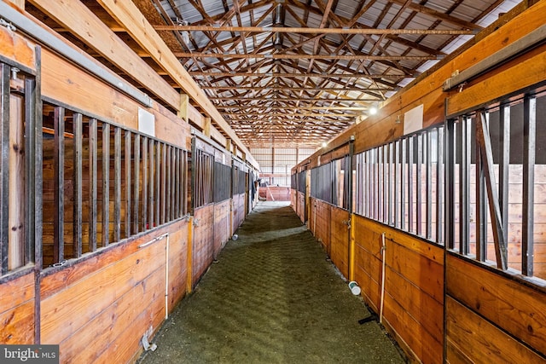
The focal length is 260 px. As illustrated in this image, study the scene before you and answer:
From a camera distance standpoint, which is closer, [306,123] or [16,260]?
[16,260]

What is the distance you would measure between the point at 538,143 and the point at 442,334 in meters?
1.63

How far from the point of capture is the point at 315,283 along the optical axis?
11.5 feet

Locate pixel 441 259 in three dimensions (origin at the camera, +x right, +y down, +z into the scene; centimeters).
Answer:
(104, 48, 159)

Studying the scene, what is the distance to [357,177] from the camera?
3.27 m

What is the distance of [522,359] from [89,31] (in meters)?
2.50

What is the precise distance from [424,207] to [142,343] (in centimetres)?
275

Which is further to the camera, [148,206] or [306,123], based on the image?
[306,123]

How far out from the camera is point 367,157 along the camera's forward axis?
10.2ft

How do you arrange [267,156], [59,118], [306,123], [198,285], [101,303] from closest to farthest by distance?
[59,118] → [101,303] → [198,285] → [306,123] → [267,156]

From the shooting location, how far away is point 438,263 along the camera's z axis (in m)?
1.62

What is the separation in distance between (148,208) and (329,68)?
6.26 metres

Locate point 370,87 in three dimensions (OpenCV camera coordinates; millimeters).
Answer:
(3212, -3114, 8516)

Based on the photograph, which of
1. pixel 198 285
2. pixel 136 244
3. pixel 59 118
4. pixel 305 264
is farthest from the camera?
pixel 305 264

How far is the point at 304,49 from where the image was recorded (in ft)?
25.4

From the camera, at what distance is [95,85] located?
1414mm

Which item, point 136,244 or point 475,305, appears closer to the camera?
point 475,305

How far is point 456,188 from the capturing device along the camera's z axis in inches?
73.9

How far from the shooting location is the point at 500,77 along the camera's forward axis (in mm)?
1126

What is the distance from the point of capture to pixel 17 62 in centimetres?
93

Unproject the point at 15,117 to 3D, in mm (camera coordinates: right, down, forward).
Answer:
(-970, -245, 977)

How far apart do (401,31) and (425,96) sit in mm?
3513

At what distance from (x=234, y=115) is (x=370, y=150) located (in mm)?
9228
